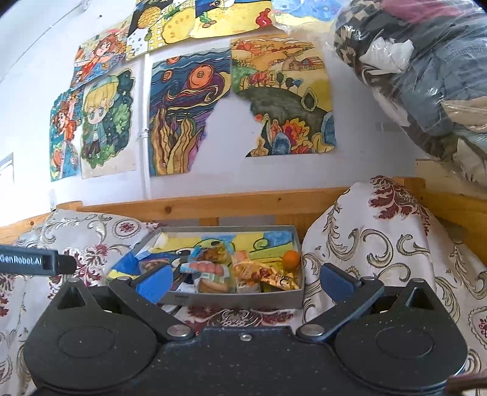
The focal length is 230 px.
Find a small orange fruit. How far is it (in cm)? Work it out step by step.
Position in the image: (291, 259)
Edges: (291, 250), (291, 271)
Size in the image = 271 − 250 = 21 px
Physical size ≈ 3.6 cm
Depth = focal length × physical size / size in the image = 230 × 3.6 / 21 = 39.4 cm
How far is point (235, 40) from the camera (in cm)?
52.6
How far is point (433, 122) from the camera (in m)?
0.248
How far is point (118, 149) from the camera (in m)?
0.624
